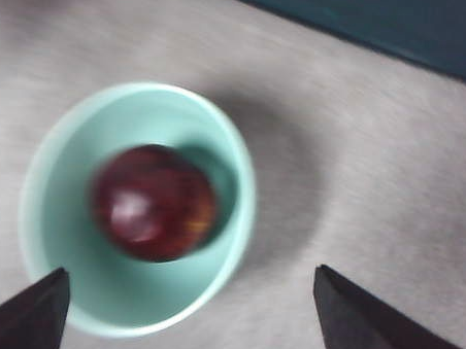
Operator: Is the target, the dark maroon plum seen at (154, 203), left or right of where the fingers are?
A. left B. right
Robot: A
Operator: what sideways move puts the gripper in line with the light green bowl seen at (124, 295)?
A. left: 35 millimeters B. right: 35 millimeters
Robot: A
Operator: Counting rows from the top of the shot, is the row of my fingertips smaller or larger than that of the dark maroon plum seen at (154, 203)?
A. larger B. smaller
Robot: A
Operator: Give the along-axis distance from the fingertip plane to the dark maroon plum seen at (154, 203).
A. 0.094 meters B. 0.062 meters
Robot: A
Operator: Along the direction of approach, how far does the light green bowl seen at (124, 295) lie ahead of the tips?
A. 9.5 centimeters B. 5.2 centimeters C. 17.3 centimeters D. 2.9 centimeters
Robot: A
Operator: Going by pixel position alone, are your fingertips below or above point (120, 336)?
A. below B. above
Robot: B
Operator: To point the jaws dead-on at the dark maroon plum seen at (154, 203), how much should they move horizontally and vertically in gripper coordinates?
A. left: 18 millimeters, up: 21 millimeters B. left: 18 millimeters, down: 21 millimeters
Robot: B
